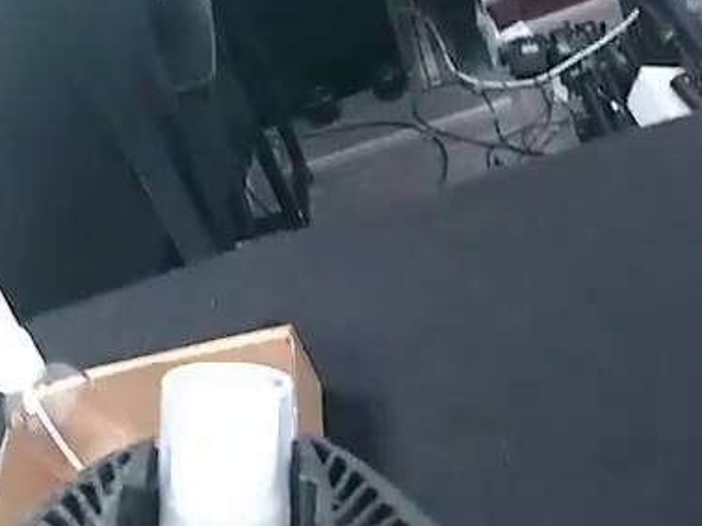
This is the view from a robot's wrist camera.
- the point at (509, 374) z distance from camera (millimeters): 388
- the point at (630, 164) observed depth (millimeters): 445
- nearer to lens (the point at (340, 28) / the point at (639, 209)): point at (639, 209)
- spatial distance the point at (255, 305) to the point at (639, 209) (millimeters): 199
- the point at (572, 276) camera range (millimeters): 413
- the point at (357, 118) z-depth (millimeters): 1551
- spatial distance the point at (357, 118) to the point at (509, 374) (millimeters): 1205
